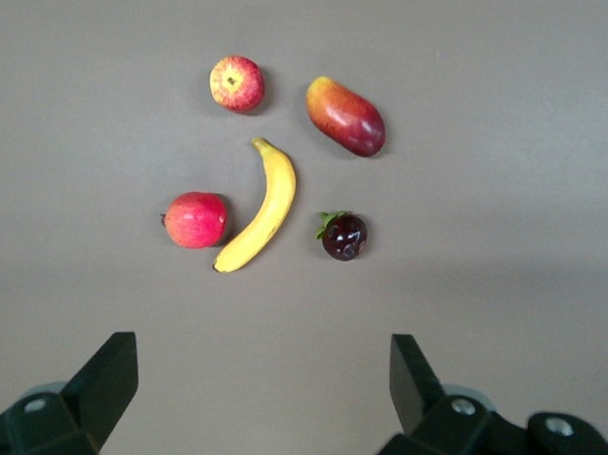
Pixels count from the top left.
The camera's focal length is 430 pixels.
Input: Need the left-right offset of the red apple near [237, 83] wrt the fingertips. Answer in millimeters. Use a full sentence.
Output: Centering the tool tip on the red apple near [237, 83] calls for a sideways translation of 56 millimeters left.
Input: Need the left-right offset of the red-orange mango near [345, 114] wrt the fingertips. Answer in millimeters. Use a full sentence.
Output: Centering the tool tip on the red-orange mango near [345, 114] calls for a sideways translation of 77 millimeters right.
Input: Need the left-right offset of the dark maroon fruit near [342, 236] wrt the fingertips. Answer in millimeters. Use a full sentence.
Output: Centering the tool tip on the dark maroon fruit near [342, 236] calls for a sideways translation of 75 millimeters right.
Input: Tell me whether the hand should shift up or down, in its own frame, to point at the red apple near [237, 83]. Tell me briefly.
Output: Go up.
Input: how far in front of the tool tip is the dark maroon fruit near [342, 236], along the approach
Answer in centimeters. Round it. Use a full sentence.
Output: Along the gripper's pointing direction, the dark maroon fruit near [342, 236] lies ahead of the fingertips by 37 centimeters.
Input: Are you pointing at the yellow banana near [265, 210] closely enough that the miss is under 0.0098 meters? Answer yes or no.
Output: no
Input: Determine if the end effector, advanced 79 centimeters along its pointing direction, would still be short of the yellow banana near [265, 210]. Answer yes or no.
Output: no
